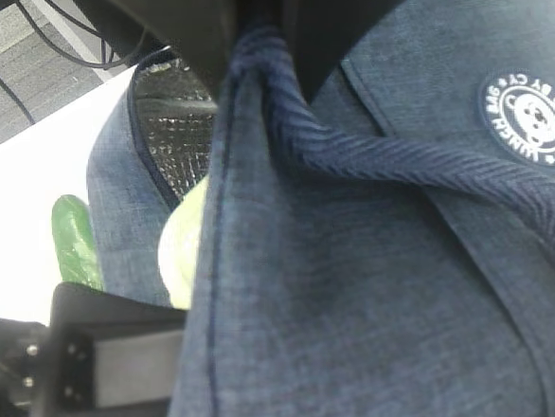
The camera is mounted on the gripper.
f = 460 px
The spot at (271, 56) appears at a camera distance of 8 centimeters.
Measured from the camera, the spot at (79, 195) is 38 centimeters away.
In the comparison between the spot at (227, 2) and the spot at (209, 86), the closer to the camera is the spot at (227, 2).
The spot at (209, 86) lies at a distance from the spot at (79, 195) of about 32 centimeters.
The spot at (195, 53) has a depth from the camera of 8 centimeters.
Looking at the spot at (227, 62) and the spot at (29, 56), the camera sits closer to the spot at (227, 62).
